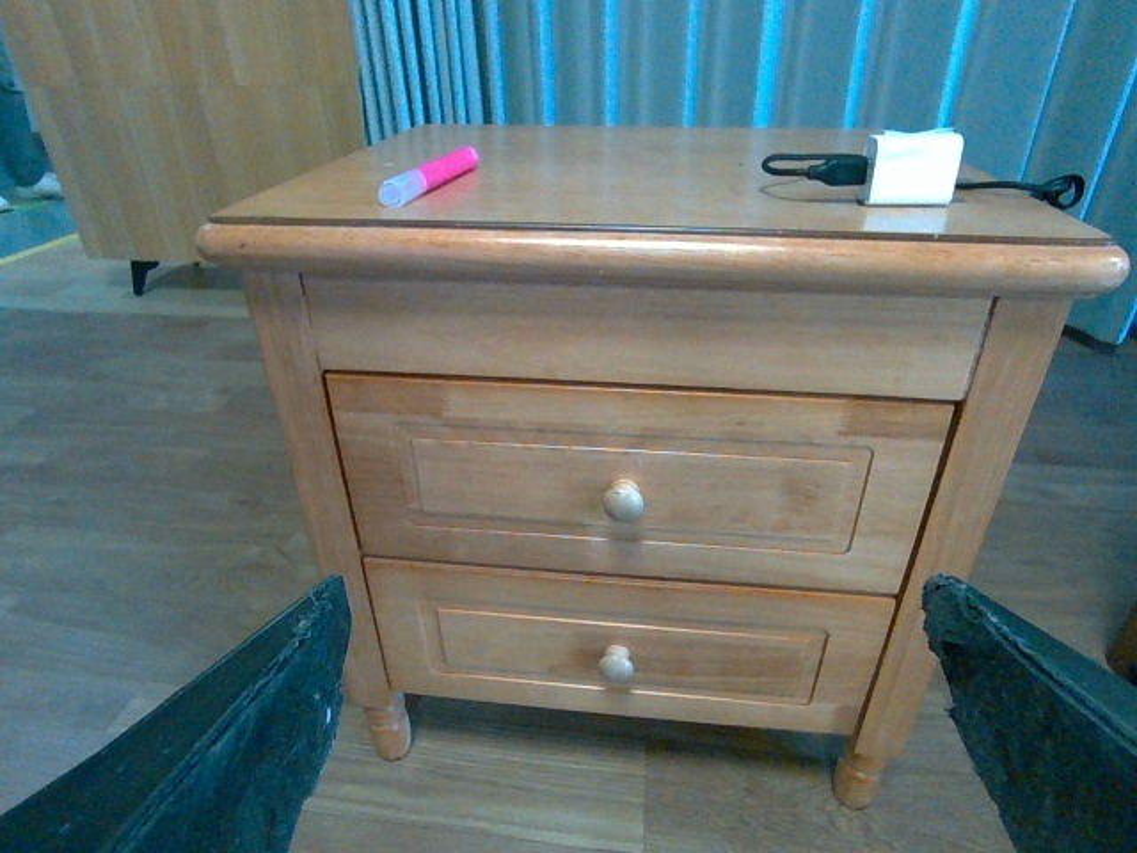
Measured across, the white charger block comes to 51 mm.
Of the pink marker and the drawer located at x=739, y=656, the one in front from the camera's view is the pink marker.
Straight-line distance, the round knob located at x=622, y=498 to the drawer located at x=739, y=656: 179 mm.
